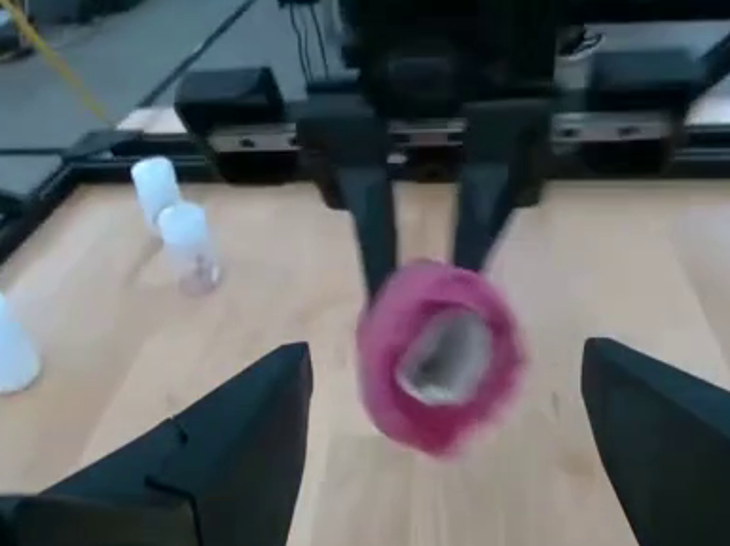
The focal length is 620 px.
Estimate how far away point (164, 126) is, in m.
0.674
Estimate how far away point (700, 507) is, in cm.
7.3
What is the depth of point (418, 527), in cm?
29.6
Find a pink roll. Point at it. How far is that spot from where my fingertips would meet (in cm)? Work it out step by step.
Where the fingertips would meet: at (448, 360), depth ≈ 11.0 cm
Pink roll: at (438, 344), depth ≈ 14.2 cm
Ahead = object depth - fingertip depth = 14.2 - 11.0 = 3.2 cm
Right of the fingertips ≈ 0.1 cm
Down from the fingertips ≈ 0.2 cm
Total distance = √(ahead² + right² + down²) = √(3.2² + 0.1² + 0.2²) = 3.2 cm
